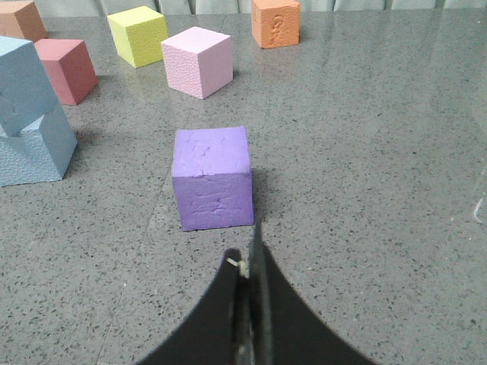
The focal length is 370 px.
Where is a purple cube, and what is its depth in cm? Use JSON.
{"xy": [212, 177], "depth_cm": 27.1}
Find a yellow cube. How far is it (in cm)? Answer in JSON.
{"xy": [138, 35], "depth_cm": 51.8}
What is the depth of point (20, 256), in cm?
29.5
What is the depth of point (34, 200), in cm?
34.3
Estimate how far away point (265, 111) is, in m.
0.437
